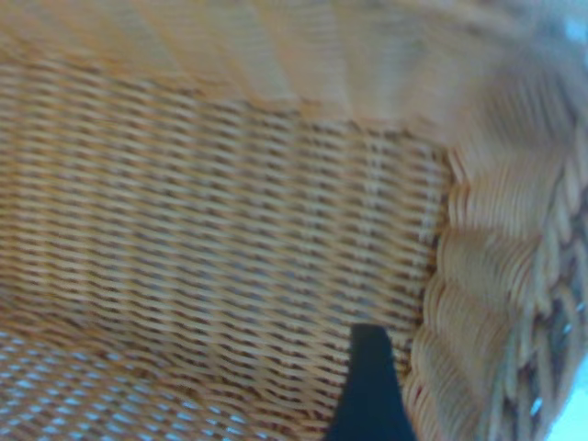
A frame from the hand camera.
checking depth order, the spot at <143, 171> or the spot at <358, 81> nearer the camera? Going with the spot at <358, 81>.
Where along the depth axis is the spot at <233, 27>, counting from the camera? 7.2 inches or so.
Quick one: the spot at <376, 17> or the spot at <22, 415>, which is farther out from the camera? It would be the spot at <22, 415>.
In this image, which is closer: the spot at <451, 46> or the spot at <484, 248>? The spot at <451, 46> is in front.
From the spot at <451, 46>, how far is the spot at <22, 415>? ~8.5 inches
